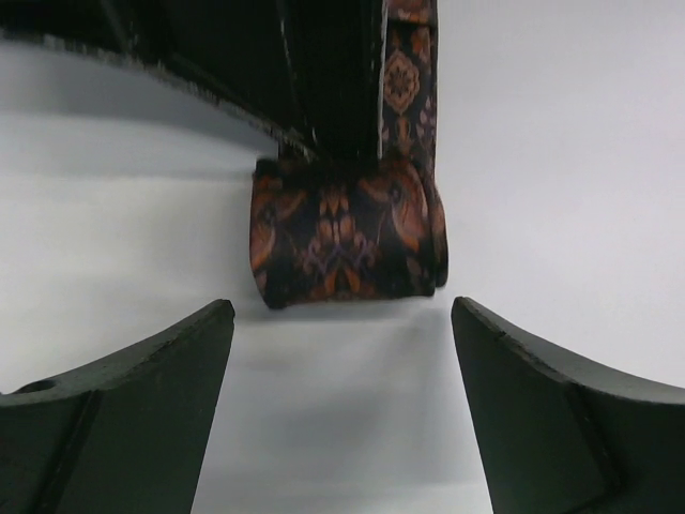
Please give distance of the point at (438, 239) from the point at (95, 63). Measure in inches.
5.5in
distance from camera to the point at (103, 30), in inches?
3.8in
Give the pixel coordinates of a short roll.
(343, 241)
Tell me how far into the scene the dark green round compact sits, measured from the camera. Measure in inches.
not visible
